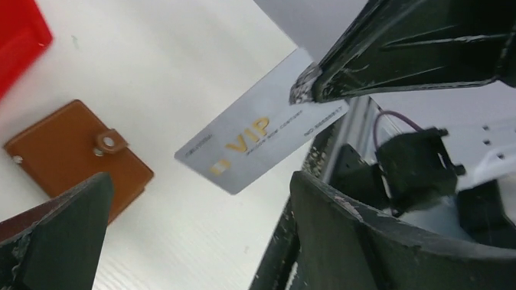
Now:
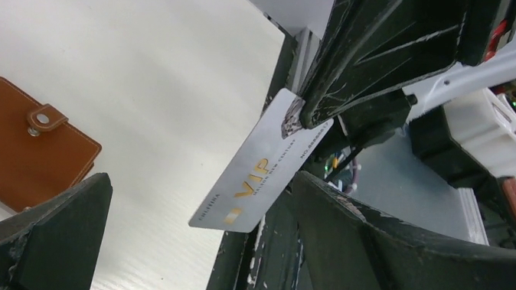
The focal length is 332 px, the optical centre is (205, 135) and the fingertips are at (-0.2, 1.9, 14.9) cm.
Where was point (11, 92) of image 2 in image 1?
[85, 115]
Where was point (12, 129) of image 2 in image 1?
[81, 147]
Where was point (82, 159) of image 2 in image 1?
[135, 183]
